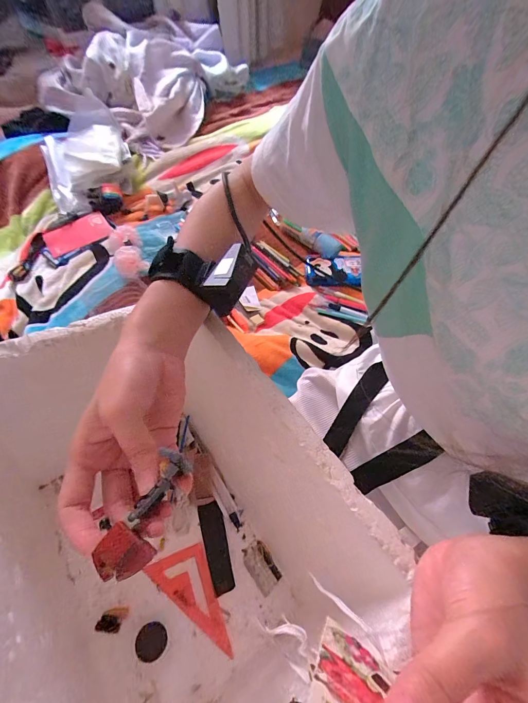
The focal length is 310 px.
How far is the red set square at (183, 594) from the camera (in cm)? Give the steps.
Opposite edges: (181, 548), (230, 658)
Actual span ≈ 13.4 cm
Apparent span = √((230 − 181)² + (658 − 548)²) = 120 px
Distance = focal length × actual span / apparent span = 310 × 13.4 / 120 = 34.6 cm
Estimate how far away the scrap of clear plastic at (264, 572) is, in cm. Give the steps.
Opposite edges: (248, 545), (274, 588)
Actual span ≈ 6.2 cm
Apparent span = √((274 − 248)² + (588 − 545)²) = 50 px
Distance = focal length × actual span / apparent span = 310 × 6.2 / 50 = 38.4 cm
